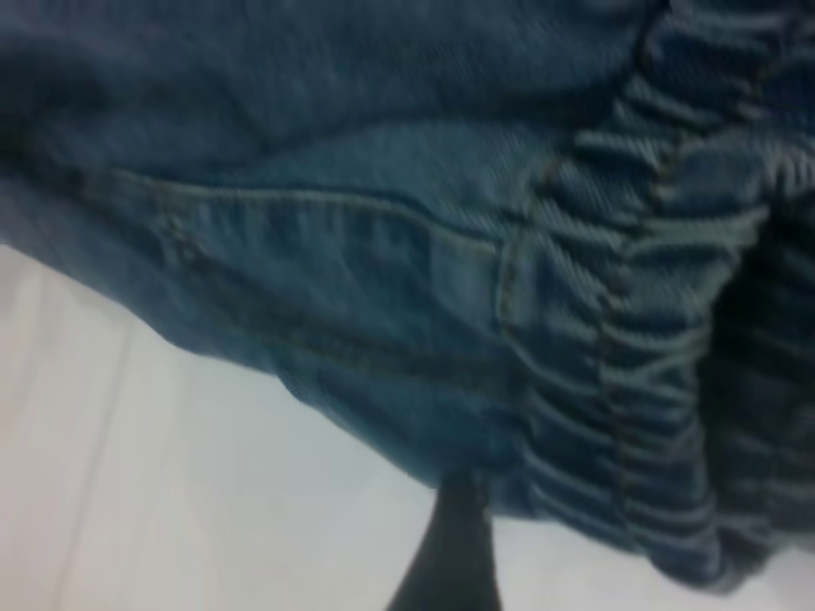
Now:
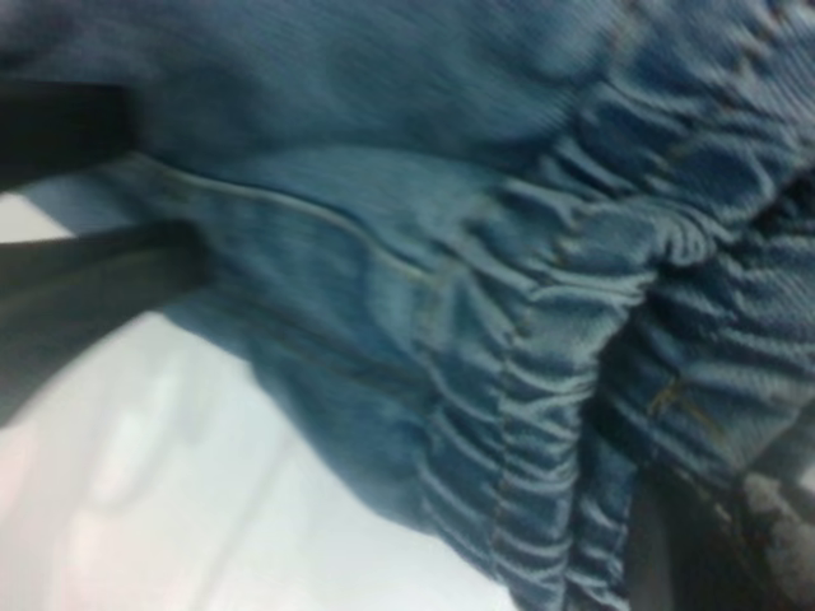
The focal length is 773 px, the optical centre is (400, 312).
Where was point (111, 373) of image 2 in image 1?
[30, 336]
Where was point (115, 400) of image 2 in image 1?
[37, 361]
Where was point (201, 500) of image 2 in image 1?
[124, 445]
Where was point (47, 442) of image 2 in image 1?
out of view
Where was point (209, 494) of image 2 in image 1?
[130, 438]
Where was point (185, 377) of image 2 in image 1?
[97, 331]
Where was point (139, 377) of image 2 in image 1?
[56, 337]
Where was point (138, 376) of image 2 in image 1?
[55, 336]
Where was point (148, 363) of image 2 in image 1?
[62, 322]
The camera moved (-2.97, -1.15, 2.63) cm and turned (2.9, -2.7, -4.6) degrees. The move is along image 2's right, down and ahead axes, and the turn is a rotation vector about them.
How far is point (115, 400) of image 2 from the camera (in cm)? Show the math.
Same point in image 1: (37, 361)
Lens distortion: small
Without the rotation = (37, 361) rotated by (-2.9, 2.7, 4.6) degrees = (75, 372)
Parallax in x = 75 - 115 = -40 px
Pixels from centre = 75 - 400 = -325 px
Depth = (focal length * move right - pixels from centre * move ahead) / parallax = (773 * (-2.97) - (-325) * 2.63) / (-40) = (-2295.81 - (-854.75)) / (-40) = -1441.06 / (-40) = 36.0 cm
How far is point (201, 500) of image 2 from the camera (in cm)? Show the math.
Same point in image 1: (124, 445)
Lens distortion: small
Without the rotation = (124, 445) rotated by (-2.9, 2.7, 4.6) degrees = (151, 462)
Parallax in x = 151 - 201 = -50 px
Pixels from centre = 151 - 400 = -249 px
Depth = (focal length * move right - pixels from centre * move ahead) / parallax = (773 * (-2.97) - (-249) * 2.63) / (-50) = (-2295.81 - (-654.87)) / (-50) = -1640.94 / (-50) = 32.8 cm
